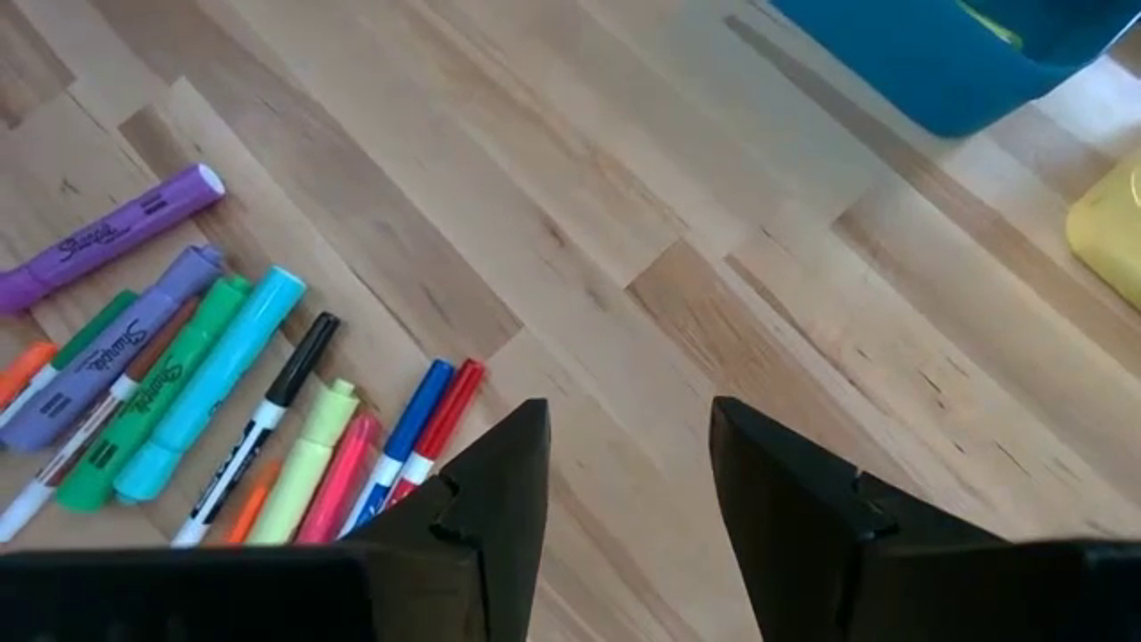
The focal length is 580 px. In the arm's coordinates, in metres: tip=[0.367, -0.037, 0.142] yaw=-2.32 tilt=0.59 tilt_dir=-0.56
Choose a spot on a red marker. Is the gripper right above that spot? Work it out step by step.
Red marker: at (437, 434)
Where the gripper would land: (645, 438)
Gap right in the picture ≈ -0.093 m
Gap up in the picture ≈ 0.001 m
Picture right, in the arm's axes = (cos(yaw), sin(yaw)) = (cos(-2.32), sin(-2.32)) = (-0.681, -0.732)
Picture up, in the arm's axes = (-sin(yaw), cos(yaw)) = (0.732, -0.681)
Move = gap right × picture right + gap up × picture up = -0.093 × (-0.681, -0.732) + 0.001 × (0.732, -0.681) = (0.064, 0.067) m
Goal = tip + move = (0.367, -0.037) + (0.064, 0.067) = (0.431, 0.030) m
Distance to move = √(0.064² + 0.067²) = 0.093 m
Lined up (within 0.02 m)? 0.093 ≥ 0.02, so no
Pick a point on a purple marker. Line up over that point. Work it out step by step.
Purple marker: at (45, 418)
Where the gripper would land: (645, 438)
Gap right in the picture ≈ -0.273 m
Gap up in the picture ≈ 0.008 m
Picture right, in the arm's axes = (cos(yaw), sin(yaw)) = (cos(-2.32), sin(-2.32)) = (-0.681, -0.732)
Picture up, in the arm's axes = (-sin(yaw), cos(yaw)) = (0.732, -0.681)
Move = gap right × picture right + gap up × picture up = -0.273 × (-0.681, -0.732) + 0.008 × (0.732, -0.681) = (0.192, 0.194) m
Goal = tip + move = (0.367, -0.037) + (0.192, 0.194) = (0.559, 0.157) m
Distance to move = √(0.192² + 0.194²) = 0.273 m
Lined up to begin with (within 0.02 m)? 0.273 ≥ 0.02, so no
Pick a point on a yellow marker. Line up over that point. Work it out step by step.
Yellow marker: at (334, 409)
Where the gripper would land: (645, 438)
Gap right in the picture ≈ -0.138 m
Gap up in the picture ≈ 0.012 m
Picture right, in the arm's axes = (cos(yaw), sin(yaw)) = (cos(-2.32), sin(-2.32)) = (-0.681, -0.732)
Picture up, in the arm's axes = (-sin(yaw), cos(yaw)) = (0.732, -0.681)
Move = gap right × picture right + gap up × picture up = -0.138 × (-0.681, -0.732) + 0.012 × (0.732, -0.681) = (0.103, 0.093) m
Goal = tip + move = (0.367, -0.037) + (0.103, 0.093) = (0.470, 0.056) m
Distance to move = √(0.103² + 0.093²) = 0.139 m
Lined up to begin with (within 0.02 m)? 0.139 ≥ 0.02, so no
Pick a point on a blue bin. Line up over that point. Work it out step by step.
Blue bin: at (956, 77)
Where the gripper would land: (645, 438)
Gap right in the picture ≈ 0.136 m
Gap up in the picture ≈ 0.149 m
Picture right, in the arm's axes = (cos(yaw), sin(yaw)) = (cos(-2.32), sin(-2.32)) = (-0.681, -0.732)
Picture up, in the arm's axes = (-sin(yaw), cos(yaw)) = (0.732, -0.681)
Move = gap right × picture right + gap up × picture up = 0.136 × (-0.681, -0.732) + 0.149 × (0.732, -0.681) = (0.016, -0.201) m
Goal = tip + move = (0.367, -0.037) + (0.016, -0.201) = (0.383, -0.238) m
Distance to move = √(0.016² + (-0.201)²) = 0.202 m
Lined up to begin with (within 0.02 m)? 0.202 ≥ 0.02, so no
